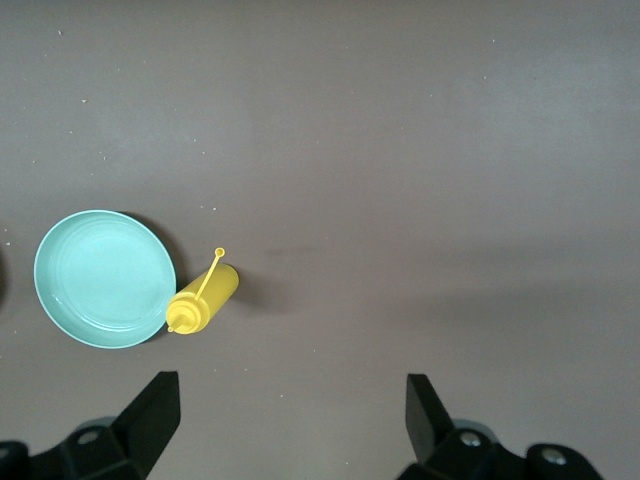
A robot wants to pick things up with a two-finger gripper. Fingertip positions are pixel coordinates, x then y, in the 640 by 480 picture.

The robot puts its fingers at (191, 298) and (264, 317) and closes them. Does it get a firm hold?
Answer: No

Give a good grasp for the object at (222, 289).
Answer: [[197, 268], [200, 333]]

